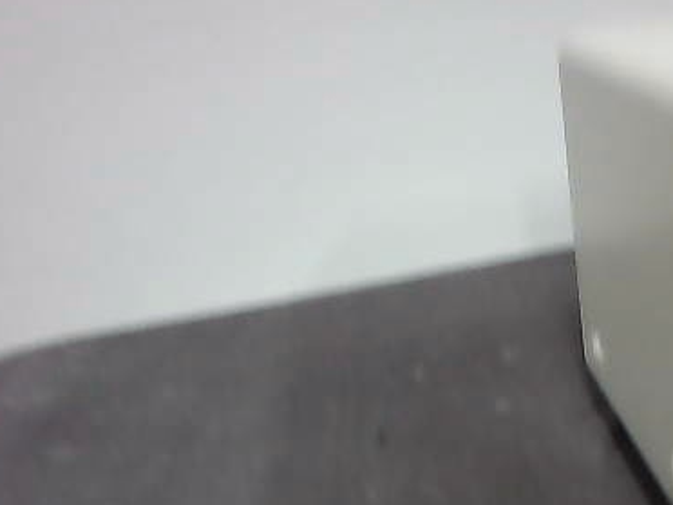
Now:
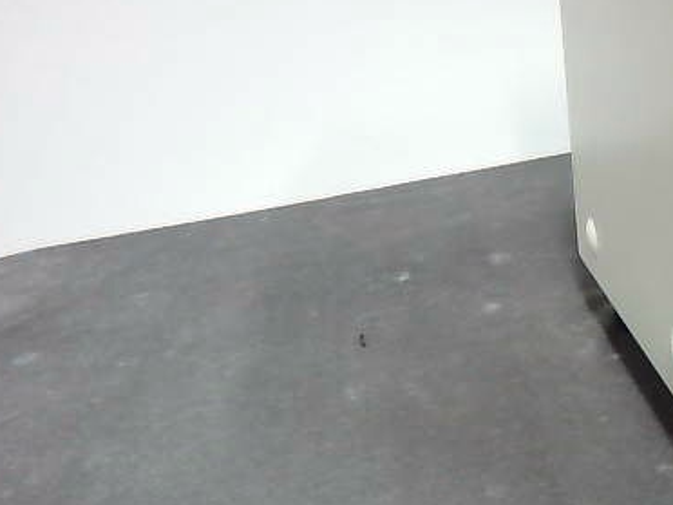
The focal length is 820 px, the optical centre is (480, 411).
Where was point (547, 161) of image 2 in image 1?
[552, 258]
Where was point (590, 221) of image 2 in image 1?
[596, 337]
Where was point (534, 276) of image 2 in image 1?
[542, 374]
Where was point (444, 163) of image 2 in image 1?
[455, 258]
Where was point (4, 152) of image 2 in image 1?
[41, 252]
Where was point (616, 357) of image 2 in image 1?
[621, 459]
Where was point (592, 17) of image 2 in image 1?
[595, 163]
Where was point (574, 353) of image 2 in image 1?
[581, 455]
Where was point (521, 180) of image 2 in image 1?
[529, 274]
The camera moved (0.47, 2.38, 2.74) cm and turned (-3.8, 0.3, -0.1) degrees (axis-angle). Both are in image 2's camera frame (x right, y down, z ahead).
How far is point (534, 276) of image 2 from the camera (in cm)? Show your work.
Match in image 1: (542, 374)
Lens distortion: small
Corrected for the turn = (542, 374) rotated by (3.8, -0.3, 0.1) degrees = (538, 319)
Parallax in y = 319 − 276 = 43 px
Pixels from centre = 319 − 411 = -92 px
Depth = (focal length × move down − pixels from centre × move ahead) ÷ parallax = (820 × 2.38 − (-92) × 2.74) ÷ 43 = (1951.6 − (-252.08)) ÷ 43 = 2203.68 ÷ 43 = 51.2 cm
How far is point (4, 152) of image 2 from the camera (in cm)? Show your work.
Match in image 1: (41, 252)
Lens distortion: small
Corrected for the turn = (41, 252) rotated by (3.8, -0.3, 0.1) degrees = (29, 193)
Parallax in y = 193 − 152 = 41 px
Pixels from centre = 193 − 411 = -218 px
Depth = (focal length × move down − pixels from centre × move ahead) ÷ parallax = (820 × 2.38 − (-218) × 2.74) ÷ 41 = (1951.6 − (-597.32)) ÷ 41 = 2548.92 ÷ 41 = 62.2 cm
